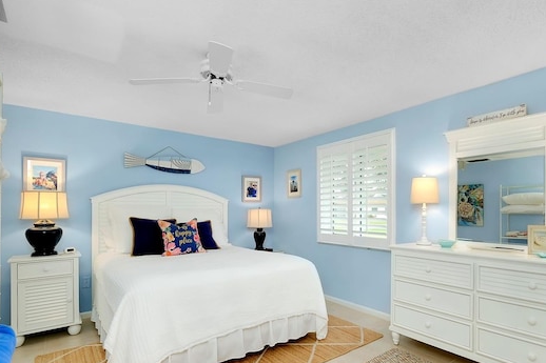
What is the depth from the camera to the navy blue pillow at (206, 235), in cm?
399.8
